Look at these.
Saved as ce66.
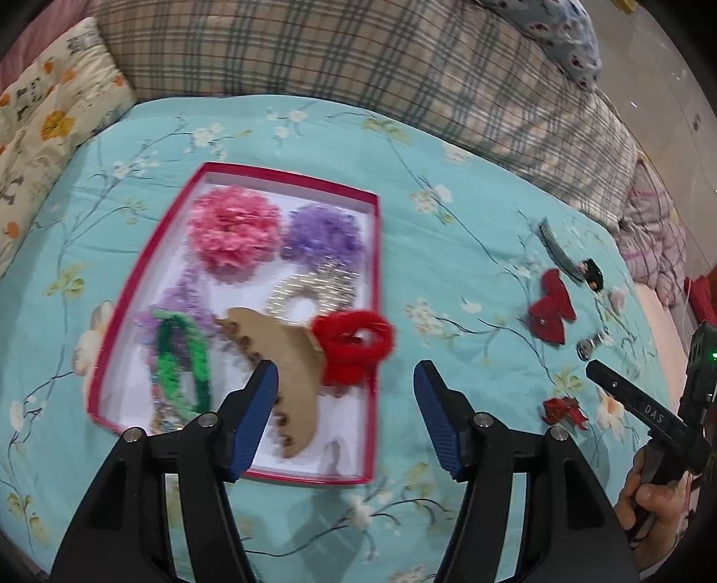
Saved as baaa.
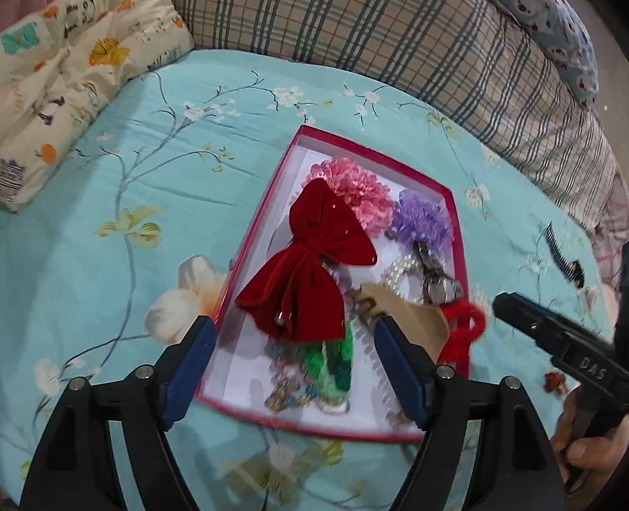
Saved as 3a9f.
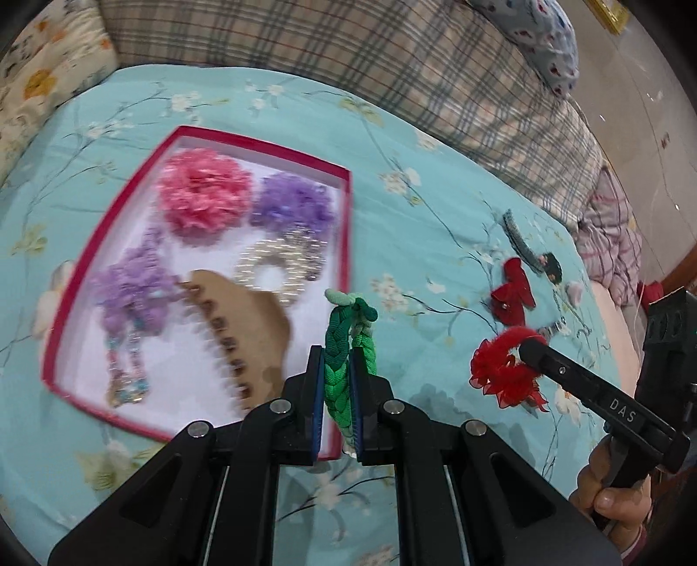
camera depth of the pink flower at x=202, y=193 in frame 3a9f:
8 in
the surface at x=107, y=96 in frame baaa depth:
9 in
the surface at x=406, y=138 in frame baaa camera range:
13 in
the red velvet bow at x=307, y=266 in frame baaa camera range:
7 in
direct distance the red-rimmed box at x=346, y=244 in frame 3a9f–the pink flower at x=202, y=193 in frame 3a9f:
5 in
